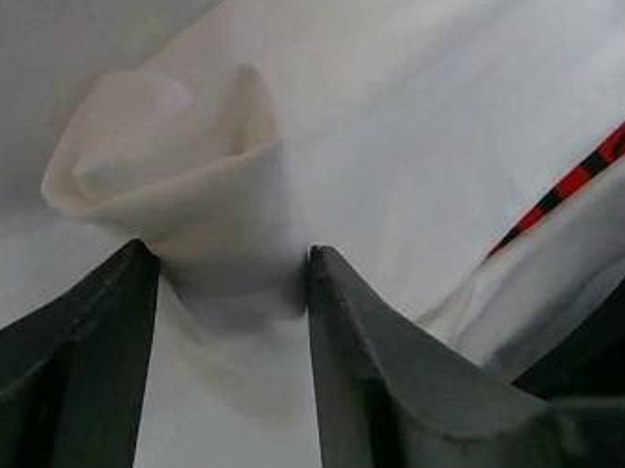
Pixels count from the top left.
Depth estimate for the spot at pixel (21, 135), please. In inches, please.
Roughly 5.6 inches.
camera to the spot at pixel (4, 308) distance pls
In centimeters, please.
Roughly 16.2 centimeters.
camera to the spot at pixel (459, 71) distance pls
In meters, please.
Maybe 0.192 meters.
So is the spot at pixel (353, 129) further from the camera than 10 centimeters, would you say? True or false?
True
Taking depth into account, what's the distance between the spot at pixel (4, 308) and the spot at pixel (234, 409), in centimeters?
Somewhere around 8.5 centimeters.
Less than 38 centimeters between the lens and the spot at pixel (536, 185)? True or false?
True
